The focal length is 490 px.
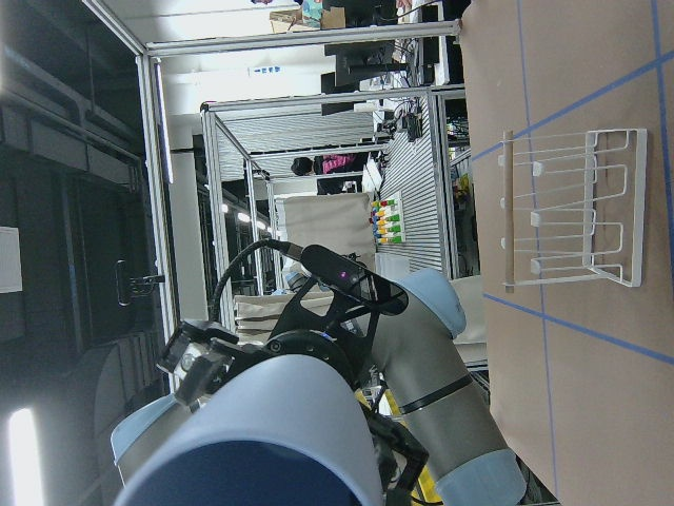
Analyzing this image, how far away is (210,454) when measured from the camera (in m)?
0.18

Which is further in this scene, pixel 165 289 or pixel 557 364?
pixel 165 289

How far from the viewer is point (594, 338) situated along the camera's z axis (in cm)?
85.2

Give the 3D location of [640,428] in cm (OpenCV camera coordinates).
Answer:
(46.7, 27.2, 74.4)

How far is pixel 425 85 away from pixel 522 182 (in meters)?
1.07

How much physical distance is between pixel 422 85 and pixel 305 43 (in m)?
0.79

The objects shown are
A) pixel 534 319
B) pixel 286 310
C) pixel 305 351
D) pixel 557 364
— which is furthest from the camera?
pixel 534 319

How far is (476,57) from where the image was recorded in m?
1.31

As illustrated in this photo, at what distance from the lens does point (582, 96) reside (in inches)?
32.22

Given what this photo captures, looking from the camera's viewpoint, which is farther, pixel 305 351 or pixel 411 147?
pixel 411 147

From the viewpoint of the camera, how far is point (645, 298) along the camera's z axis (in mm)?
705

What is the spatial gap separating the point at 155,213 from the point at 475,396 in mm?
1194

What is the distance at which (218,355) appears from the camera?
0.975 ft

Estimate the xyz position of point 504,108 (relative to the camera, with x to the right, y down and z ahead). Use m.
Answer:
(0.399, -0.341, 1.156)

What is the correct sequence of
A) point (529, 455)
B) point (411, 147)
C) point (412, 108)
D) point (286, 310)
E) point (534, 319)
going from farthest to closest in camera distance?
point (411, 147) > point (412, 108) > point (529, 455) > point (534, 319) > point (286, 310)

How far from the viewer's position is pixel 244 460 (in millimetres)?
202

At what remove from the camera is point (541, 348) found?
107.5cm

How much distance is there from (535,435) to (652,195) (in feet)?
2.34

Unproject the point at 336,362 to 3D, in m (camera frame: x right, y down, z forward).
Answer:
(-0.001, 0.081, 0.354)

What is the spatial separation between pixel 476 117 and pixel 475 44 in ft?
0.62

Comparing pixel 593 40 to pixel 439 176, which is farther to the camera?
pixel 439 176

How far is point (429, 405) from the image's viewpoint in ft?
1.41

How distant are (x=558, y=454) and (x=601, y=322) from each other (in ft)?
1.26
